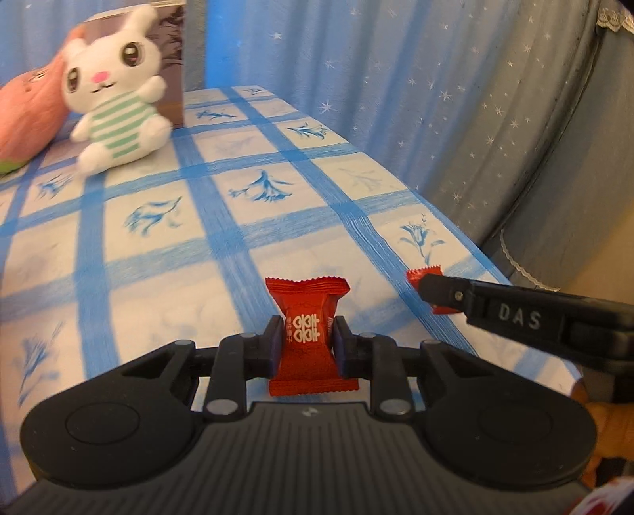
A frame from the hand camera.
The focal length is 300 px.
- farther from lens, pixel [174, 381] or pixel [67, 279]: Pixel [67, 279].
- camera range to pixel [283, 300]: 15.2 cm.
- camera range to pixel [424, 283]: 18.7 cm.
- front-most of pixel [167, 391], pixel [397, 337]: Pixel [167, 391].
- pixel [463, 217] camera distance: 106.8 cm.
